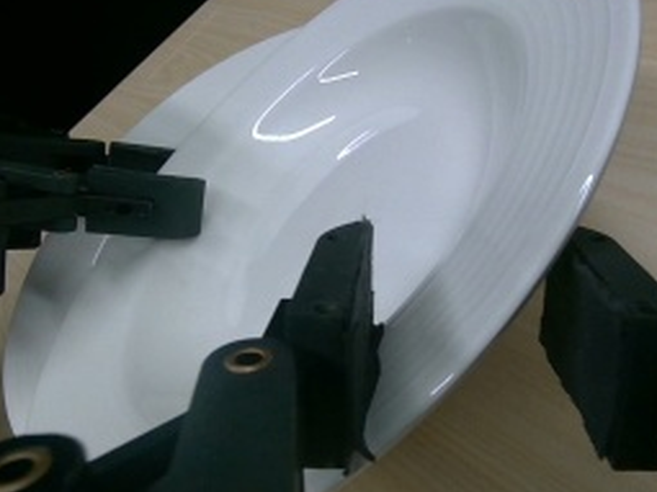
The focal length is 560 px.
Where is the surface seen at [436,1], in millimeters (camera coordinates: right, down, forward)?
(38, -85, 188)

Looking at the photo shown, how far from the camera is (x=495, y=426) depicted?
16.6 centimetres

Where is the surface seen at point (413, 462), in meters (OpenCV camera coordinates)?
(0.027, 0.067, 0.173)

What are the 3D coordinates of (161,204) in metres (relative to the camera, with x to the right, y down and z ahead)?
(-0.060, -0.015, 0.217)

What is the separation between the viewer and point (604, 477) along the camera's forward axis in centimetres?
14.3

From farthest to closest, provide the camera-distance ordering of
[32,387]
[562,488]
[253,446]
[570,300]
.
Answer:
[32,387] → [562,488] → [570,300] → [253,446]

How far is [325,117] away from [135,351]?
110 mm

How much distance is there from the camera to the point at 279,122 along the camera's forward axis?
23.6cm

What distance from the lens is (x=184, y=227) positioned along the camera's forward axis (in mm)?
222

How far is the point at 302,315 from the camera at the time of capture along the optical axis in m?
0.072

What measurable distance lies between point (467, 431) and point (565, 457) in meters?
0.030

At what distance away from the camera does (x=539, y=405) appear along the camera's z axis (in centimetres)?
16.2

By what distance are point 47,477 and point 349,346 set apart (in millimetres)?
34

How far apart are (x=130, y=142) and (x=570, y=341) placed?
225 millimetres

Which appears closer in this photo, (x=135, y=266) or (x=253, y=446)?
(x=253, y=446)

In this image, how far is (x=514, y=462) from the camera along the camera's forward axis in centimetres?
15.8

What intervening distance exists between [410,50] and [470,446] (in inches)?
5.40

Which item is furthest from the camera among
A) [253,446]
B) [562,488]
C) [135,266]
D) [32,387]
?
[135,266]

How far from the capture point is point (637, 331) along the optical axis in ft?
0.216

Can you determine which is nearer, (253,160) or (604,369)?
(604,369)

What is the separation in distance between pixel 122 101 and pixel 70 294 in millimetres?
252

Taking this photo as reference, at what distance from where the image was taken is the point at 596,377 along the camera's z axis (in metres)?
0.074

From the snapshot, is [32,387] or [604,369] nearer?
[604,369]
